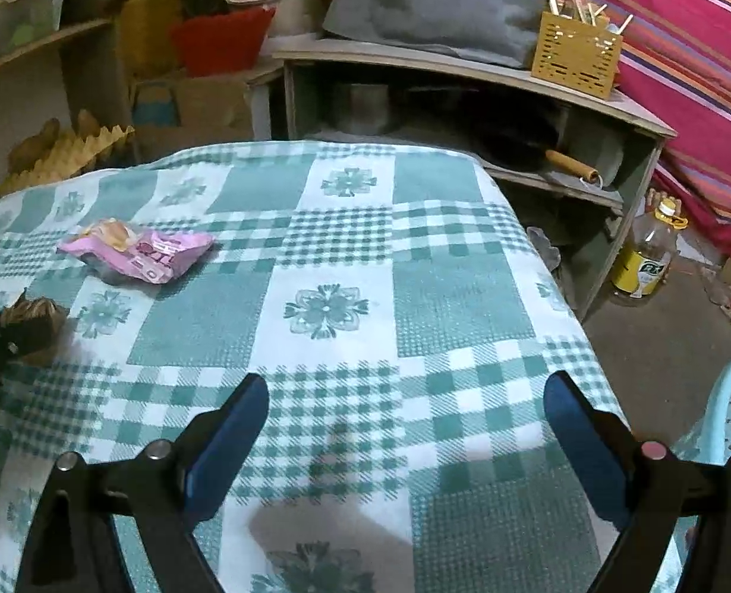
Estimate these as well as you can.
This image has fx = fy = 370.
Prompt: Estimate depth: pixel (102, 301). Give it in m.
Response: 0.215 meters

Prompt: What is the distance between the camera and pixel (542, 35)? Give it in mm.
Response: 462 millimeters

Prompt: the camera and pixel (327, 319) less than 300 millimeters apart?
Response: Yes

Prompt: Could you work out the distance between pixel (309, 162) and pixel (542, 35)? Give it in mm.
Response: 497 millimeters

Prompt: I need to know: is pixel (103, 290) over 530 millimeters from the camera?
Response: No

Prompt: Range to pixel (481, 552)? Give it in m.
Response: 0.119 meters

